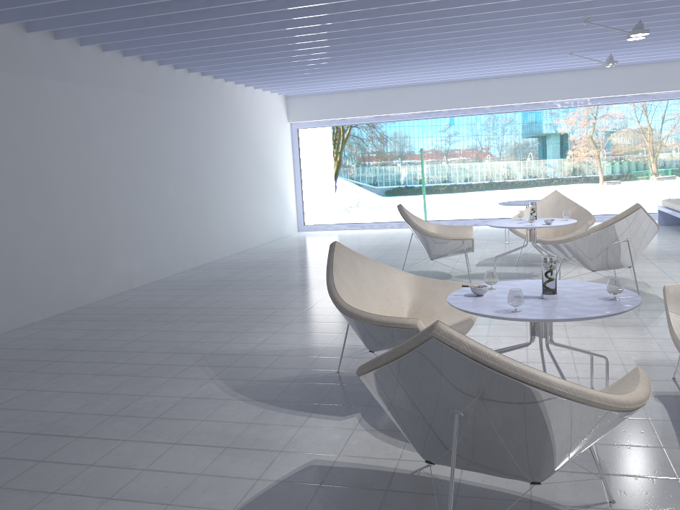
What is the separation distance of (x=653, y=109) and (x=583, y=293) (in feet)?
33.3

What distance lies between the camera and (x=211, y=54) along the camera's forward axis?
7.26 m

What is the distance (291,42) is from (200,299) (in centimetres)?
282

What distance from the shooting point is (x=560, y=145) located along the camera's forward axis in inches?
473

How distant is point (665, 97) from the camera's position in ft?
32.7

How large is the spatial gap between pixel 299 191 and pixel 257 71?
349cm

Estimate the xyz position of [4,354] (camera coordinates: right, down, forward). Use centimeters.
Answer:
(-236, 70, 448)

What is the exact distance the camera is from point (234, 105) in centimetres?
942

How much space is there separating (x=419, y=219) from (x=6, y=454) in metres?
4.61

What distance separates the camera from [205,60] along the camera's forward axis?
7.32 m

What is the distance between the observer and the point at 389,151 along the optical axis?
42.4 ft

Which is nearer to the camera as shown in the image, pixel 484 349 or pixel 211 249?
pixel 484 349

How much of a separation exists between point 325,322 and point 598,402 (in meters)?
3.29

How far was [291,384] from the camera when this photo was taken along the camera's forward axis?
11.5 feet

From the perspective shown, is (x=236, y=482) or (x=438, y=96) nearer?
(x=236, y=482)

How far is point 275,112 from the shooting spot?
433 inches

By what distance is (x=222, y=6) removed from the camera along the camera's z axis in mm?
4980

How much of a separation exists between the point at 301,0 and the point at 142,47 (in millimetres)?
2053

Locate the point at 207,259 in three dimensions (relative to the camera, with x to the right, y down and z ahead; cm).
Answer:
(-177, 6, 851)

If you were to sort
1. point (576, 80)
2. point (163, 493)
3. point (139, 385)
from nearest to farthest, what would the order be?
point (163, 493) → point (139, 385) → point (576, 80)

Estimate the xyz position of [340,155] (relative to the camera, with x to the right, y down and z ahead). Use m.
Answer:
(0.00, -2.07, 13.20)

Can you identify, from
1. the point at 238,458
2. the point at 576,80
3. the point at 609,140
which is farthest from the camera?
the point at 609,140

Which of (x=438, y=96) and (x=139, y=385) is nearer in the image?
(x=139, y=385)
